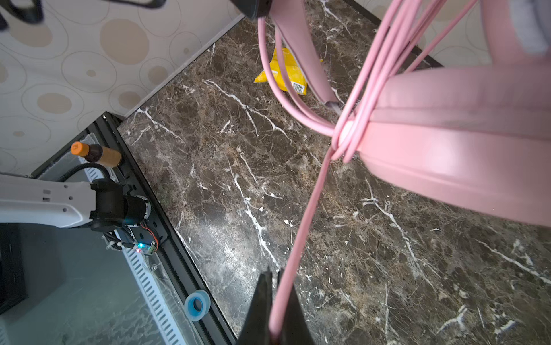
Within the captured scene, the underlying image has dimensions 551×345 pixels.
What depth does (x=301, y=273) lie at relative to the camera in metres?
0.400

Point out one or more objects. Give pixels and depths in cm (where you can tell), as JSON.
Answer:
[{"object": "orange-capped bottle", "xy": [95, 153], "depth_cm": 45.4}, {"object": "earcup", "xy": [447, 155]}]

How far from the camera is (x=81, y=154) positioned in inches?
17.03

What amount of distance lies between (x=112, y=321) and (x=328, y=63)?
0.765 m

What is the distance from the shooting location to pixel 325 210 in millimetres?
420

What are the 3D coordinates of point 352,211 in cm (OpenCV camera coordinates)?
(16.5, 8.2, 41.2)

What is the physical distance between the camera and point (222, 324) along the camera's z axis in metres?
0.399

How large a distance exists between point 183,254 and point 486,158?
50.8 cm

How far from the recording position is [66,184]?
30.7 cm

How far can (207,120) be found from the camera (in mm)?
513

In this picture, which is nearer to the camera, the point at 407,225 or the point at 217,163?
the point at 407,225

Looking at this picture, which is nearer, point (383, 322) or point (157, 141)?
point (383, 322)

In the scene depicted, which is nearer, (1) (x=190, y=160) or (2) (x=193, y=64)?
(1) (x=190, y=160)

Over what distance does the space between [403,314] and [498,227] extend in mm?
240

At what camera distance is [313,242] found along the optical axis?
40.9cm

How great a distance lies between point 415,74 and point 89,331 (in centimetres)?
70.4

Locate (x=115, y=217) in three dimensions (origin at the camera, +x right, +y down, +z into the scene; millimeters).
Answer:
(-309, 85, 372)

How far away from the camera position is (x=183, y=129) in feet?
1.700
